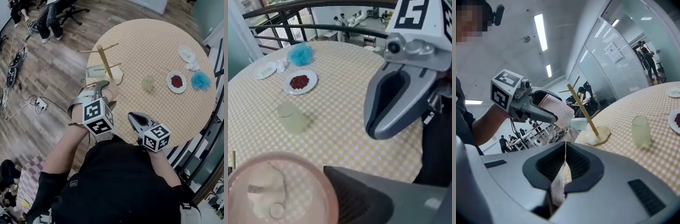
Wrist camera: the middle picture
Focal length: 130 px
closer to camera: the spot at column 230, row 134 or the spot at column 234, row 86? The spot at column 230, row 134
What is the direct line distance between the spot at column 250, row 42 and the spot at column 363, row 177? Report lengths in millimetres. About 2044 millimeters
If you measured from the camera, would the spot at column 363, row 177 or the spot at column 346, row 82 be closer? The spot at column 363, row 177
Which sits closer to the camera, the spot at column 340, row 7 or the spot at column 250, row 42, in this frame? The spot at column 250, row 42
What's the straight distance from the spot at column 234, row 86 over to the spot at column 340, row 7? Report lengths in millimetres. About 5470 millimeters
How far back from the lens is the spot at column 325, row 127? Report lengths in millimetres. About 415 millimeters
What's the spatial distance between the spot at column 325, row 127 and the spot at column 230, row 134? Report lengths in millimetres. About 392 millimeters
